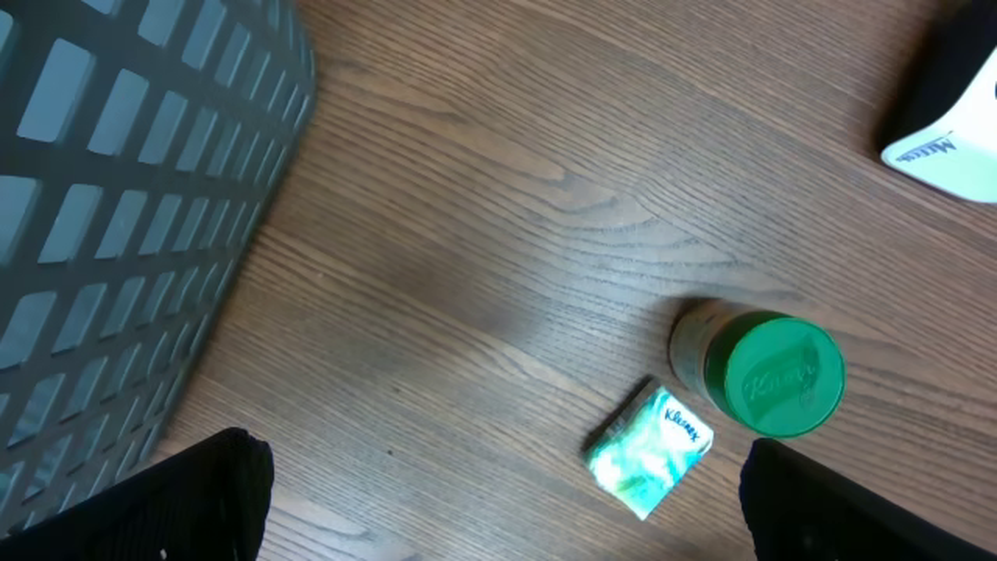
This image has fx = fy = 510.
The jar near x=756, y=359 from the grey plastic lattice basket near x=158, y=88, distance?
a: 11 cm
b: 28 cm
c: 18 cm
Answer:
b: 28 cm
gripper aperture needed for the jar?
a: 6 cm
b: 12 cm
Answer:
a: 6 cm
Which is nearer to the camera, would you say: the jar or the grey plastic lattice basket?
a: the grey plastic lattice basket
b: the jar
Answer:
a: the grey plastic lattice basket
